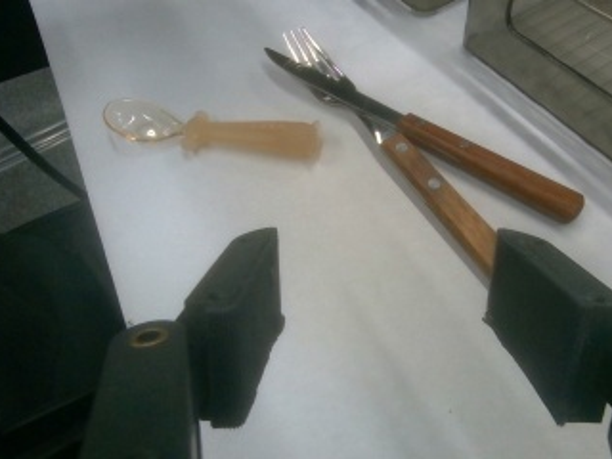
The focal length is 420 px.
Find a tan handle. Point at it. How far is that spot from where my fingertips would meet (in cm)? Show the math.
Where the fingertips would meet: pixel (380, 253), depth ≈ 11.2 cm
Tan handle: pixel (546, 196), depth ≈ 19.1 cm
Ahead = object depth - fingertip depth = 19.1 - 11.2 = 7.9 cm
Right of the fingertips ≈ 8.2 cm
Down from the fingertips ≈ -2.2 cm
Distance = √(ahead² + right² + down²) = √(7.9² + 8.2² + (-2.2)²) = 11.6 cm
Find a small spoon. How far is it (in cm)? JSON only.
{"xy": [134, 119], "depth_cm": 25.8}
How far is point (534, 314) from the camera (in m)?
0.083
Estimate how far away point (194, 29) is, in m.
0.300
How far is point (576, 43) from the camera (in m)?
0.247
